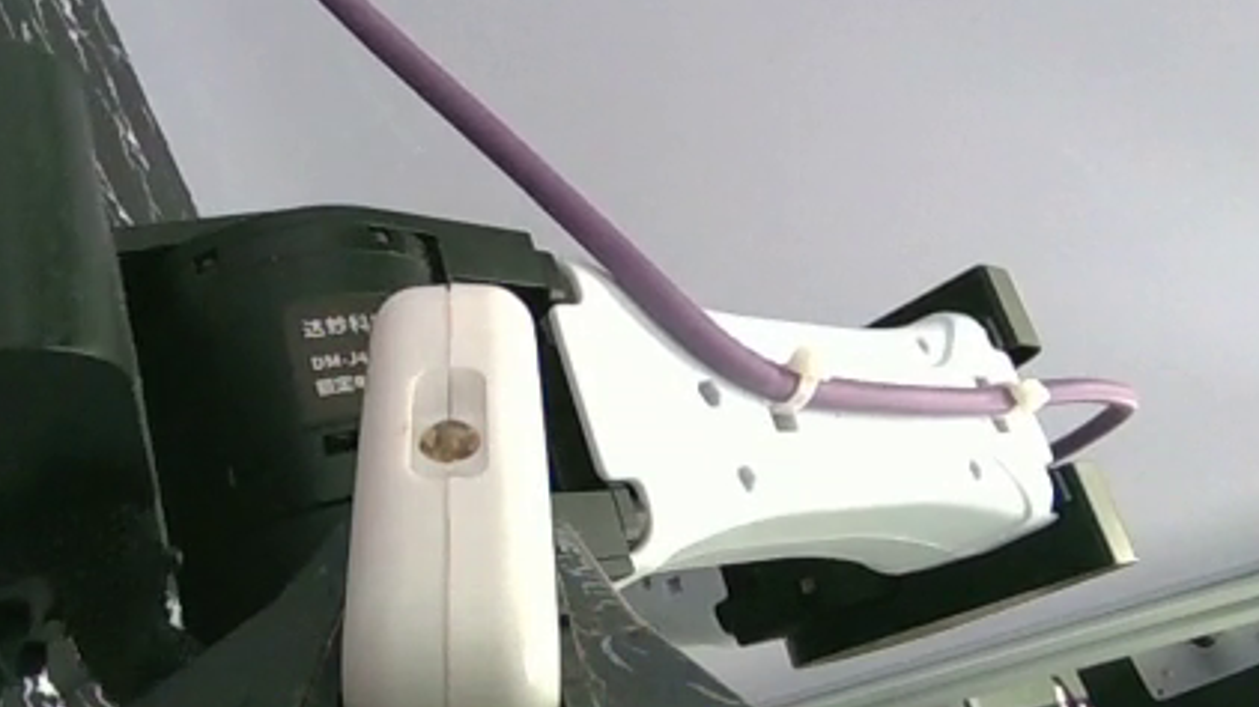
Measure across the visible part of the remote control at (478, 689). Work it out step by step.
True span ≈ 1.6 cm
Edge pixels: (341, 689), (559, 689)
Span in pixels = 559 - 341 = 218 px
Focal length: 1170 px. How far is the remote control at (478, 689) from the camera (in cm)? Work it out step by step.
Depth = focal length · true span / span in pixels = 1170 · 1.6 / 218 = 8.6 cm
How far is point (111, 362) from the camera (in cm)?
11.1
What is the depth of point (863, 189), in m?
0.81
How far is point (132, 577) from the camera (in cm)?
15.2
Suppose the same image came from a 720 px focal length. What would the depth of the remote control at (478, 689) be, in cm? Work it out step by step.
Depth = focal length · true span / span in pixels = 720 · 1.6 / 218 = 5.3 cm
